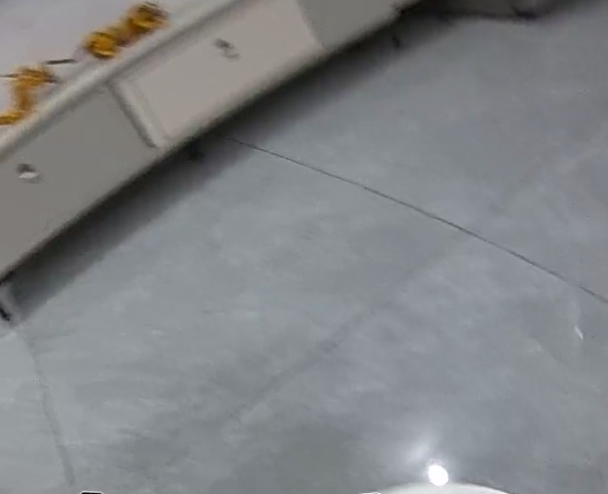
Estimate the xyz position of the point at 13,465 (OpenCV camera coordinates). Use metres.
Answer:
(-0.555, 0.403, 0.926)

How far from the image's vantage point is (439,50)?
5.635 feet

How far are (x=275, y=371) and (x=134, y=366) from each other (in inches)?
12.45

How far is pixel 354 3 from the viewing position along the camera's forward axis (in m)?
1.684

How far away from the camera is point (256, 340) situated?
0.937 metres

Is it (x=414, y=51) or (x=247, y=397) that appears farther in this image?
(x=414, y=51)

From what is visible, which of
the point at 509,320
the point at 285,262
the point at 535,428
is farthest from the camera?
the point at 285,262

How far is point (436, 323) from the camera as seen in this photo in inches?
31.98

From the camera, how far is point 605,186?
3.009 ft

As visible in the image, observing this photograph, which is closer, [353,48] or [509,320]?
[509,320]

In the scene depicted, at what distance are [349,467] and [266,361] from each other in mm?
265

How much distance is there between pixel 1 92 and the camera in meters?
1.488

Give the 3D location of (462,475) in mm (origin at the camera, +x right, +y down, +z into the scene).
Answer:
(189, 253, 601)

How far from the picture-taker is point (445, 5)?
1920mm

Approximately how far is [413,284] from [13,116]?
3.959ft

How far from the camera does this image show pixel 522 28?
1667mm

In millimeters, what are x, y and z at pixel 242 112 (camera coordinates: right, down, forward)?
(-198, -461, 1895)

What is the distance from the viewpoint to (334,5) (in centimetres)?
165.2

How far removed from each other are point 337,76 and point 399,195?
0.847 metres

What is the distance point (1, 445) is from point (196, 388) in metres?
0.478

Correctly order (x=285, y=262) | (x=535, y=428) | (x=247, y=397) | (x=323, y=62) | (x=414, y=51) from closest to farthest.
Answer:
(x=535, y=428) → (x=247, y=397) → (x=285, y=262) → (x=414, y=51) → (x=323, y=62)

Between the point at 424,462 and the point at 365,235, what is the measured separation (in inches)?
19.79

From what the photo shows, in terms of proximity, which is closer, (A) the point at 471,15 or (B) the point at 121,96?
(B) the point at 121,96
